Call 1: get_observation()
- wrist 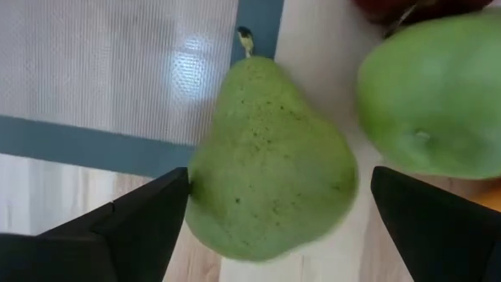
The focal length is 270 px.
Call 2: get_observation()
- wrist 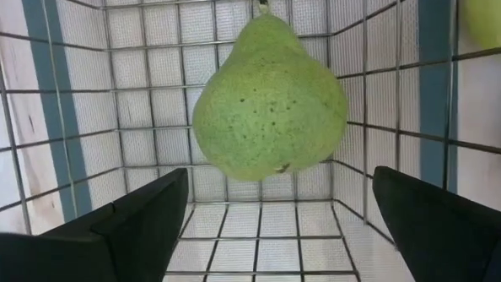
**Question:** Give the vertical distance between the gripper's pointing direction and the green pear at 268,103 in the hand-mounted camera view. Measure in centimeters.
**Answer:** up by 2.8

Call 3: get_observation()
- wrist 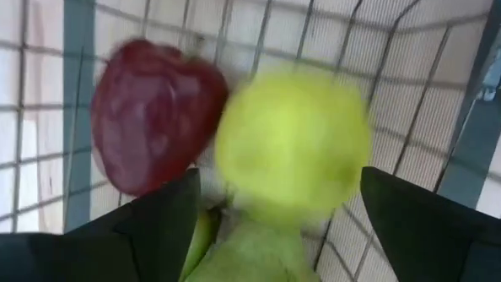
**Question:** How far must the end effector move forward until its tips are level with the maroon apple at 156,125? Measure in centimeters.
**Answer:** 2.7

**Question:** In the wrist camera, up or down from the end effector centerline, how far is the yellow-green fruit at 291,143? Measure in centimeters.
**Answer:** up by 1.4

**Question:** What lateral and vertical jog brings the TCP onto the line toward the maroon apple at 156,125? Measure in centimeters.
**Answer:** left by 5.7 / up by 1.4

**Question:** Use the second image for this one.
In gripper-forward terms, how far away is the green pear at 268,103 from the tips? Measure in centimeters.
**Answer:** 1.4

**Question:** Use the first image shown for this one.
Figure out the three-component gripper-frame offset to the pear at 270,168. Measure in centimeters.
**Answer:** left by 0.5 / up by 1.2 / back by 1.4

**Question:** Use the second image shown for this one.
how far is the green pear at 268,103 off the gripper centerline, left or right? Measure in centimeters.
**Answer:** left by 0.5

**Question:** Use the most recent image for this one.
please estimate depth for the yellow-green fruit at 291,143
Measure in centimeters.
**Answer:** 10.8

